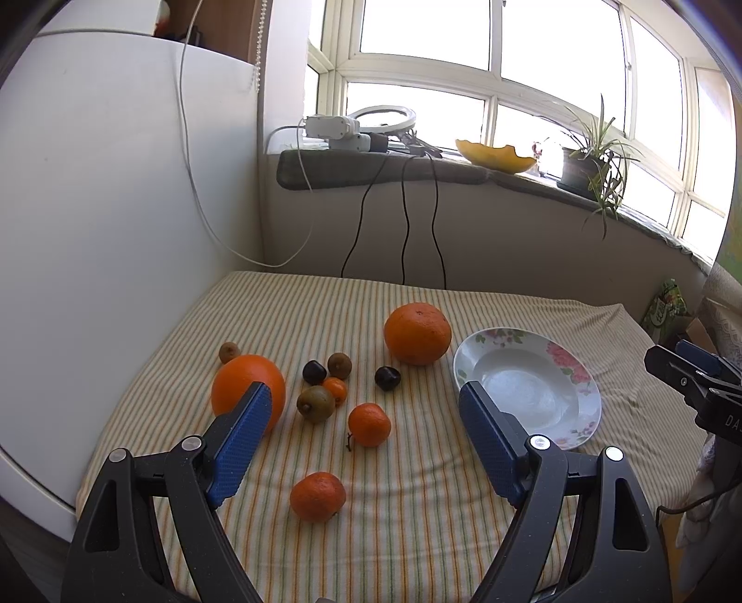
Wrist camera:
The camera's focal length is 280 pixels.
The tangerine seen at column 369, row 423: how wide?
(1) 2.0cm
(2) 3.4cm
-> 2
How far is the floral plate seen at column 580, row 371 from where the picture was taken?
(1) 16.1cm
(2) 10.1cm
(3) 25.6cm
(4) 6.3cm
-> 3
